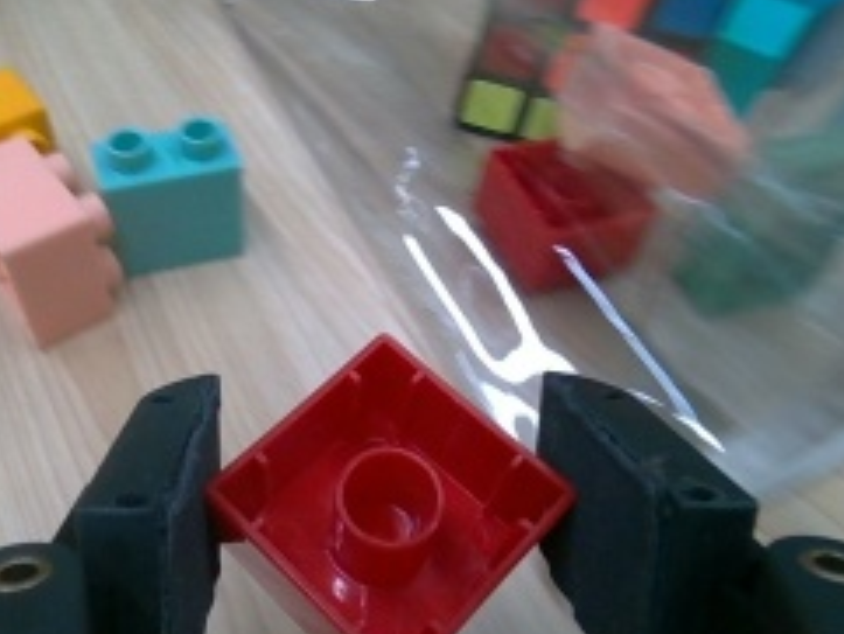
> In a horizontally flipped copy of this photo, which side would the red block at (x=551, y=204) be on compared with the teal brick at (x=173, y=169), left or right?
left
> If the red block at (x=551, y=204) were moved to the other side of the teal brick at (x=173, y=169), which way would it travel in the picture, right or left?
left
